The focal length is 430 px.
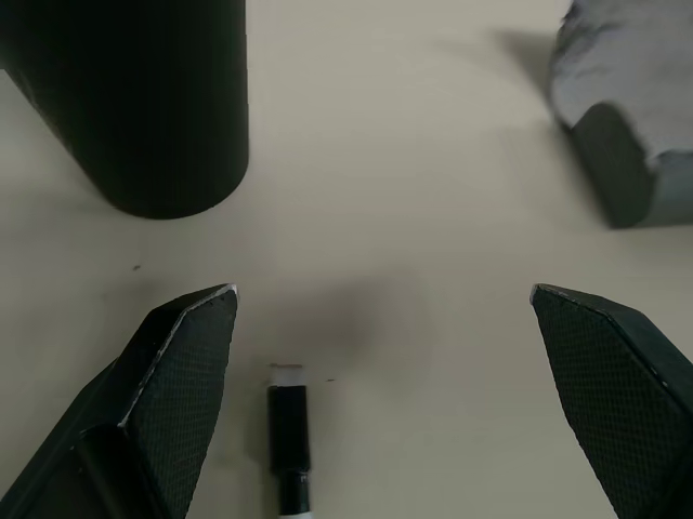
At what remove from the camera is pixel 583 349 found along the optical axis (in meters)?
0.080

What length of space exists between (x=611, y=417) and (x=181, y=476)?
0.235ft

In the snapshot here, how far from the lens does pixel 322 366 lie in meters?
0.138

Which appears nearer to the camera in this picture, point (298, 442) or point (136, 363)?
point (136, 363)

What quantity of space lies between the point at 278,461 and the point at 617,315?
0.090 meters

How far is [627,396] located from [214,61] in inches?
4.71

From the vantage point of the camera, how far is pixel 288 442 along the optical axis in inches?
4.67

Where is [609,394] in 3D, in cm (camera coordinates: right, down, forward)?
(4.5, 2.3, 7.1)

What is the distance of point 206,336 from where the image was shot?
0.269 ft

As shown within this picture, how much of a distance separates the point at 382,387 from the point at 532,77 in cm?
19.5

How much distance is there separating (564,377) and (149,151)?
12.6 centimetres

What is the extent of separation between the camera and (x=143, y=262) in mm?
151

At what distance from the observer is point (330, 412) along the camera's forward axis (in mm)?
132

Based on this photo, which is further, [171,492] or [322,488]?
[322,488]

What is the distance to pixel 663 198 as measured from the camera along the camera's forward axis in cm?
16.2

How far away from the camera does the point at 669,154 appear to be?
0.538 ft

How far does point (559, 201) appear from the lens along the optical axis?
0.191 meters

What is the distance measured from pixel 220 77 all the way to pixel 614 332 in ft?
0.377

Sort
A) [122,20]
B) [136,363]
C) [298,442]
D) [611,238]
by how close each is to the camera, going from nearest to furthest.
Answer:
[136,363], [122,20], [298,442], [611,238]

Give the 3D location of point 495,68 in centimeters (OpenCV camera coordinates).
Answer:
(8.2, -10.6, 23.3)

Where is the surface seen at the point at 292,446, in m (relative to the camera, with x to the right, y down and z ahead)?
(-0.015, 0.052, 0.118)

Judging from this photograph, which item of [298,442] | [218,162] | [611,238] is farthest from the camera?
[611,238]

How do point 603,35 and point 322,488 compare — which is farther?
point 603,35
